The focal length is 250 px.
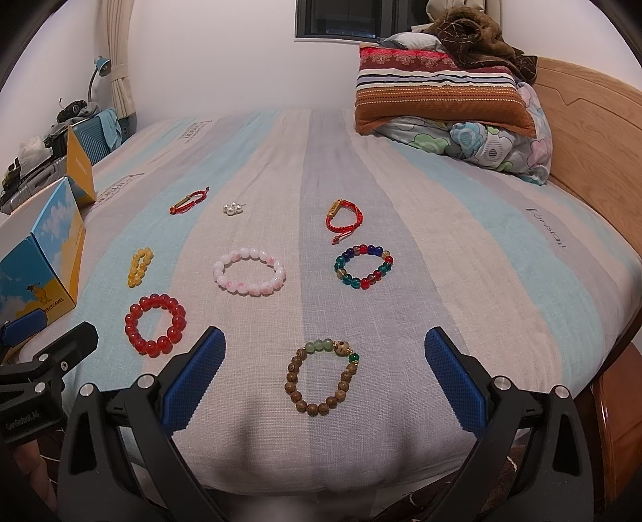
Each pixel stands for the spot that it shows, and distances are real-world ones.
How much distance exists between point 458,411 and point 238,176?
1.672 feet

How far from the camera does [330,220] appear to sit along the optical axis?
12.98 inches

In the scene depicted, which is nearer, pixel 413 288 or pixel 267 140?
pixel 413 288

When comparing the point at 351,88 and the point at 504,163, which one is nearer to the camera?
the point at 504,163

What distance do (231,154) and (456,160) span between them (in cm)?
72.8

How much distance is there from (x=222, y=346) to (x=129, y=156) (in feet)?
3.468

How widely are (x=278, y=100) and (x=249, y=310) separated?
1205 mm

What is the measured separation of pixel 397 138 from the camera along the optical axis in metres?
0.802

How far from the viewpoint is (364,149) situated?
2.206 feet

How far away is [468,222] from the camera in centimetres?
35.7

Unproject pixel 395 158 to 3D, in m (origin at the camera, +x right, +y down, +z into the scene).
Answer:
(0.188, -0.286, 0.626)

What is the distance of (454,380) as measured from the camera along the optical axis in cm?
7.7

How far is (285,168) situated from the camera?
50.5 cm

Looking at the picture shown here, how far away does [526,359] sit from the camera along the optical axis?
0.174 meters

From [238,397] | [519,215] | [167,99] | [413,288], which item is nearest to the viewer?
[238,397]

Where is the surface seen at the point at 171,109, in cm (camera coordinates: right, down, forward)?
(-85.7, -84.0, 96.2)

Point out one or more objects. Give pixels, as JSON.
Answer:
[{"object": "brown wooden bead bracelet", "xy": [322, 378]}, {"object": "pink-white bracelet", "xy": [250, 271]}, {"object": "wooden headboard", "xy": [594, 133]}]

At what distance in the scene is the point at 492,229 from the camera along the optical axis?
342mm
